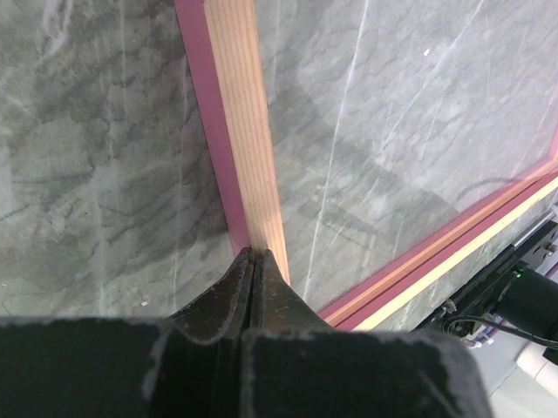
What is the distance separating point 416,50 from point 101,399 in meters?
0.192

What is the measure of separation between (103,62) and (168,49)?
0.065ft

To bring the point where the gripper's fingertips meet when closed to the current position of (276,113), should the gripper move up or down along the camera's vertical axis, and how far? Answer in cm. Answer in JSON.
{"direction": "up", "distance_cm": 5.6}

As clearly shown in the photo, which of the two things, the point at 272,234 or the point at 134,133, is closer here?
the point at 134,133

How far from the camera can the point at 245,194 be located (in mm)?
129

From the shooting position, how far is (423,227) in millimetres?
264

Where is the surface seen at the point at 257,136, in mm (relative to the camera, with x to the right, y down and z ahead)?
(-7, -23, 122)

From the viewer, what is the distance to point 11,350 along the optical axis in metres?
0.032

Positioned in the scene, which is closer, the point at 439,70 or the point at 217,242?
the point at 217,242

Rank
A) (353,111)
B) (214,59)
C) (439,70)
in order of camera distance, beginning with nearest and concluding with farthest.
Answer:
1. (214,59)
2. (353,111)
3. (439,70)

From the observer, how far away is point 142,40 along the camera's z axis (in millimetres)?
109

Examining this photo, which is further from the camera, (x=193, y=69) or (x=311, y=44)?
(x=311, y=44)

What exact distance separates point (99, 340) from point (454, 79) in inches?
8.82

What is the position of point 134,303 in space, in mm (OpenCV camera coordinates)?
(-58, 38, 149)

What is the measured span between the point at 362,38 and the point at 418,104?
0.060 m

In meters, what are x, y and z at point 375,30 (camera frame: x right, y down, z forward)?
(0.041, -0.075, 0.159)

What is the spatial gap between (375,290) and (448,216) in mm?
82

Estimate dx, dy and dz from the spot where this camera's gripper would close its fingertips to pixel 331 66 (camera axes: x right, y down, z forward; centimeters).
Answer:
(3.0, -7.7, 0.5)

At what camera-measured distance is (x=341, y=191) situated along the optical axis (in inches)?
7.60

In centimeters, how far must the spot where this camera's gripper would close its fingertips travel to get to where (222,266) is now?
2.6

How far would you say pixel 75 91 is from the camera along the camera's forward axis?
0.342 ft

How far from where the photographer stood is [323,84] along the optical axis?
155 millimetres

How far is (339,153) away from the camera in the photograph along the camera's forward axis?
7.06 inches

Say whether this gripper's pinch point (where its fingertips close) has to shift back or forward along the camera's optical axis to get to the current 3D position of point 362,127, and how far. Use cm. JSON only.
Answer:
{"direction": "forward", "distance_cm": 3.2}

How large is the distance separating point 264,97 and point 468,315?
1.172ft

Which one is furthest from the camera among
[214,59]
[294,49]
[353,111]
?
[353,111]

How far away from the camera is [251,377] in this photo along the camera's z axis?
3.1 cm
